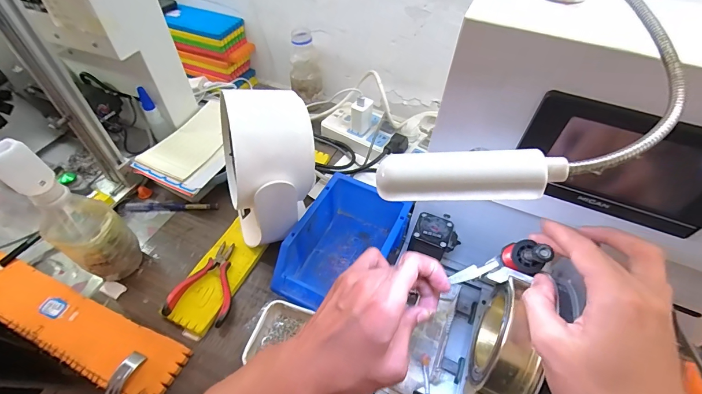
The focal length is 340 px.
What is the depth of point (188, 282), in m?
0.44
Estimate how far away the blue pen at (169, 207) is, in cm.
55.0
